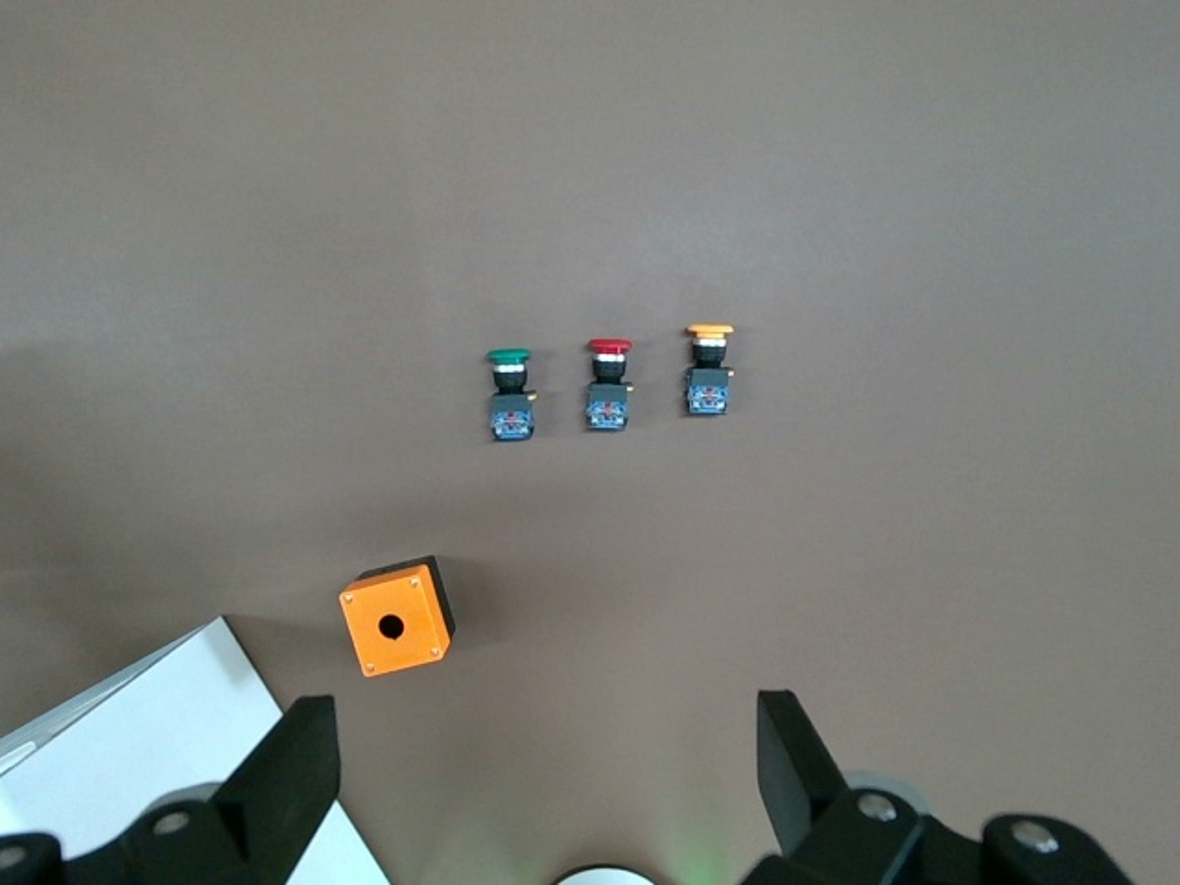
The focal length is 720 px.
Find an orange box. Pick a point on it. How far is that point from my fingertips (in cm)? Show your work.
Where the fingertips would meet: pixel (547, 705), depth ≈ 16.4 cm
Orange box: pixel (399, 618), depth ≈ 62.2 cm
Forward = object depth − fingertip depth = 62.2 − 16.4 = 45.8 cm
Right of the fingertips ≈ -15.9 cm
Down from the fingertips ≈ 9.1 cm
Straight-line distance = √(forward² + right² + down²) = √(45.8² + (-15.9)² + 9.1²) = 49.3 cm
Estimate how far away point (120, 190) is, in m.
0.624
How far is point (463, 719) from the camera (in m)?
0.689
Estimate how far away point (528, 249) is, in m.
0.632
